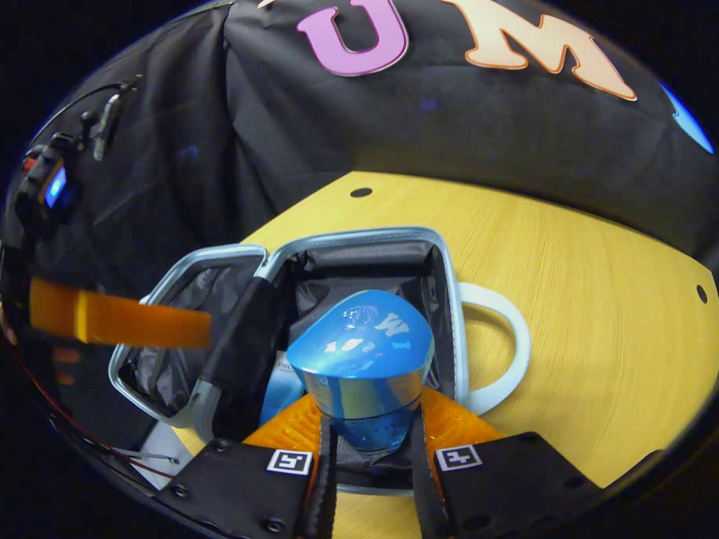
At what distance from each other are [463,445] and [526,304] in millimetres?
285

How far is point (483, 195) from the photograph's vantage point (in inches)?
20.26

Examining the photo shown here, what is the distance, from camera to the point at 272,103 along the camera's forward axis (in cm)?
61.6

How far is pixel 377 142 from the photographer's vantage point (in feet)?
1.929

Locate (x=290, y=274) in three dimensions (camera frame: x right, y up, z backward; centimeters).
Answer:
(-10.0, -0.7, -35.0)

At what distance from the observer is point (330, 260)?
35.9cm

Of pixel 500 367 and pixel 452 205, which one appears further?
pixel 452 205

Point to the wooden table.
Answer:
(598, 301)

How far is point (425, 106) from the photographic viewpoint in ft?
1.431

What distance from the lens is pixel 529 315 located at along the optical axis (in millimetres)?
267

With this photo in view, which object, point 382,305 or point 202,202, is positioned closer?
point 382,305

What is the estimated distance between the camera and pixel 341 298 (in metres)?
0.338

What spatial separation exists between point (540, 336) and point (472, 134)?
1.553ft

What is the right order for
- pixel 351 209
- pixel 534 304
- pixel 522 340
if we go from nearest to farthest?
pixel 522 340 → pixel 534 304 → pixel 351 209

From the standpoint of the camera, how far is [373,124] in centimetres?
54.5

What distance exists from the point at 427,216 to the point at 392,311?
1.456 feet

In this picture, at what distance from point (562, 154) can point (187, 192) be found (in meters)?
1.162

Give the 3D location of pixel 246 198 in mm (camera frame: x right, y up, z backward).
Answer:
(-466, 335, -918)
